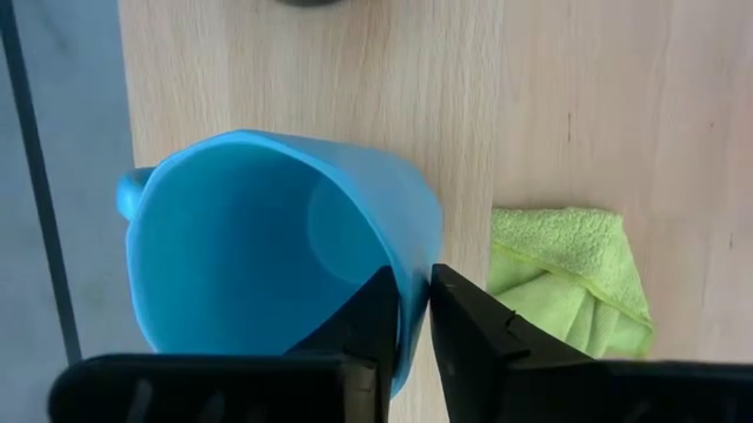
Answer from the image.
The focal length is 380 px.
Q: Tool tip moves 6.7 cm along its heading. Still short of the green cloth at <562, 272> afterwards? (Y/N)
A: Y
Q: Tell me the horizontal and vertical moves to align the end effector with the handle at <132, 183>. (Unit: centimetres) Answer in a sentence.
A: Relative to where the gripper currently aims, the handle at <132, 183> lies 8.7 cm left and 2.5 cm up.
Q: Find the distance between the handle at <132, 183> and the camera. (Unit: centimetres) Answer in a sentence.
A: The distance between the lens and the handle at <132, 183> is 11.7 cm.
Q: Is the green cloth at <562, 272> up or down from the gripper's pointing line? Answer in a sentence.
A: In the end effector's frame, the vertical direction toward the green cloth at <562, 272> is down.
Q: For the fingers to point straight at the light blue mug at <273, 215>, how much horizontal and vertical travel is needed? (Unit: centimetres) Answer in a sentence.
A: The lateral and vertical move bringing the gripper in line with the light blue mug at <273, 215> is 5.4 cm left and 0.2 cm up.
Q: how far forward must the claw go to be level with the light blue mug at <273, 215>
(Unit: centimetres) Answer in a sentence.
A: Measured along the approach axis, the fingertips are short of the light blue mug at <273, 215> by 4.9 cm.
